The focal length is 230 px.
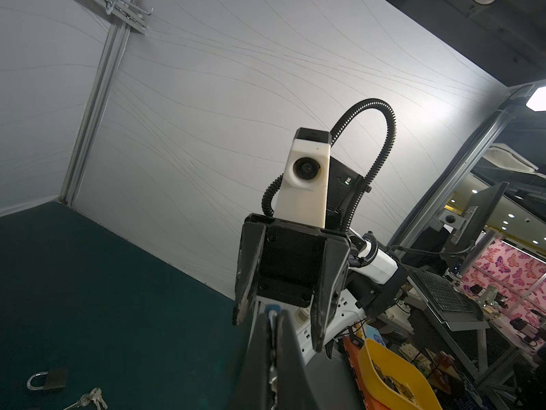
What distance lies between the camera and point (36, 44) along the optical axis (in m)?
0.466

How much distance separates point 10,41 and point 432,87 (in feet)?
3.191

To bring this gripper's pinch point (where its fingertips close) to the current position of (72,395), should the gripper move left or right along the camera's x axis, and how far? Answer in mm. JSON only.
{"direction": "left", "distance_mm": 340}

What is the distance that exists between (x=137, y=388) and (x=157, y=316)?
159 mm

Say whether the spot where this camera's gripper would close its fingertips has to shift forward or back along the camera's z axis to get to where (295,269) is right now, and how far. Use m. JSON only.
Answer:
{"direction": "forward", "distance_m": 0.117}

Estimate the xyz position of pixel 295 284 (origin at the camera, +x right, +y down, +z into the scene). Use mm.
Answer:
(21, 68, 214)

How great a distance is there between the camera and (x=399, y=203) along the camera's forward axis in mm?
723

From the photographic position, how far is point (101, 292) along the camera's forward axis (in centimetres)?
56.2

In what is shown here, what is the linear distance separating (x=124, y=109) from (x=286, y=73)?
50.5cm

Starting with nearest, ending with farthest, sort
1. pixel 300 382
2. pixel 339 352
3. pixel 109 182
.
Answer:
pixel 300 382 → pixel 109 182 → pixel 339 352

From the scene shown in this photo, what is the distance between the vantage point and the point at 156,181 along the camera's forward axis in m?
0.749

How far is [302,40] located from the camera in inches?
24.40

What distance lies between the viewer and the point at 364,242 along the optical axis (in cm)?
40.2

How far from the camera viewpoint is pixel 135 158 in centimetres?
73.2

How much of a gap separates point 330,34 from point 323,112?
18.7 cm

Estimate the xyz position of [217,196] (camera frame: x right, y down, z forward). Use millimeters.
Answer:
(-181, -27, 750)

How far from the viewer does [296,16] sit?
0.605m

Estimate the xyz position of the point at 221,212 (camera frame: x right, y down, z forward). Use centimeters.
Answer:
(-17.2, 2.0, 76.4)

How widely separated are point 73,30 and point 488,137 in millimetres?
1089

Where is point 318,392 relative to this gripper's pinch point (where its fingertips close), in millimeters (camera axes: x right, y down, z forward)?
(132, 444, 572)

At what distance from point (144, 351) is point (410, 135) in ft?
2.798

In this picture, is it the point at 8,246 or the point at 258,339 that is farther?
the point at 8,246

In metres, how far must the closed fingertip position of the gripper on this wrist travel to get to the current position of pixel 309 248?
0.115

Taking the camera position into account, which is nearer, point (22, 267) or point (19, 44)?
point (19, 44)

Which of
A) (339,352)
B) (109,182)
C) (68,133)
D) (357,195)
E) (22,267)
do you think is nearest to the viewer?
(357,195)

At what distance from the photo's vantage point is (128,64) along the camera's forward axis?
65.9cm

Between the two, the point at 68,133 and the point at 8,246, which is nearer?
the point at 8,246
